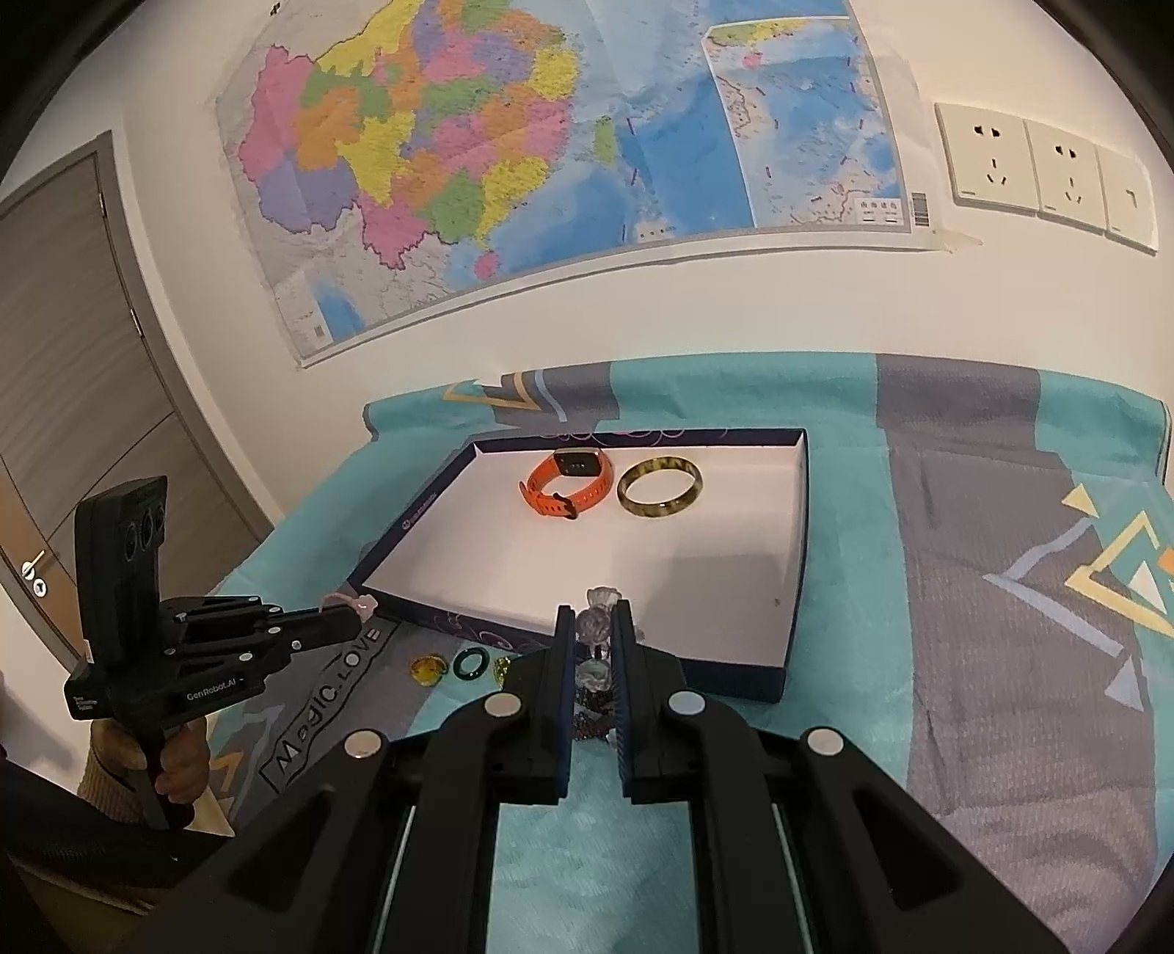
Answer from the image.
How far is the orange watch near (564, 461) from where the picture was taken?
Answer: Approximately 36.7 cm.
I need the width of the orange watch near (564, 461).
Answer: Probably around 6.9 cm.
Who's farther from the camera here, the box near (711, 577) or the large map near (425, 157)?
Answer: The large map lies farther out.
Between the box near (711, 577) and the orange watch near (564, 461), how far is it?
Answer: That's roughly 16.7 cm.
